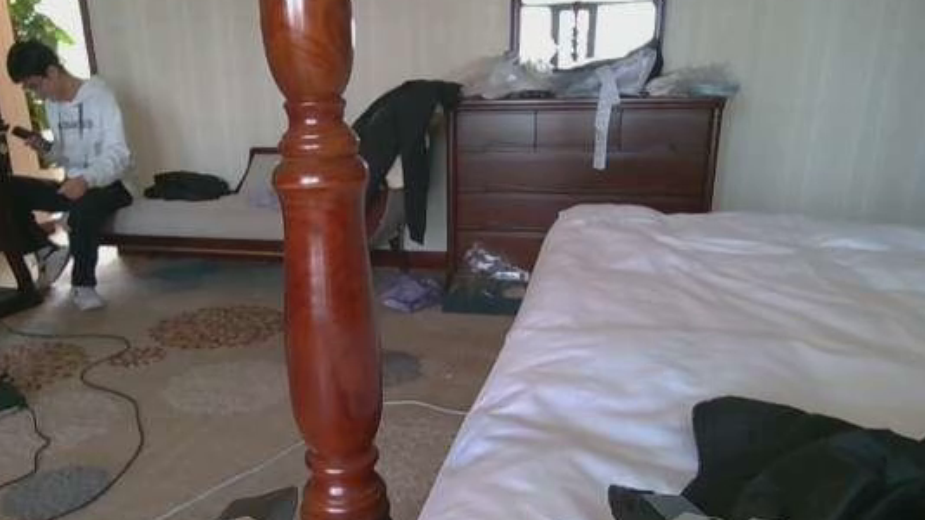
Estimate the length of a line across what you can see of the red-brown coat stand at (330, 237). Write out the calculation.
True size ~ 7.3 cm
Edges: (286, 241), (364, 235)
Size in pixels = sqrt((364 - 286)**2 + (241 - 235)**2) = 78 px
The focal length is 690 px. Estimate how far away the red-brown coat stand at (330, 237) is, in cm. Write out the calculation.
Distance from the camera = focal length * true size / size in pixels = 690 * 7.3 / 78 = 64.6 cm
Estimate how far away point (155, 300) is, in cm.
319.1
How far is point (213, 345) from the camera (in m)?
2.618
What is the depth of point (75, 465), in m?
1.772
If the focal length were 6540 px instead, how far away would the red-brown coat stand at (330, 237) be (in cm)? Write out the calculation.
Distance from the camera = focal length * true size / size in pixels = 6540 * 7.3 / 78 = 612.1 cm
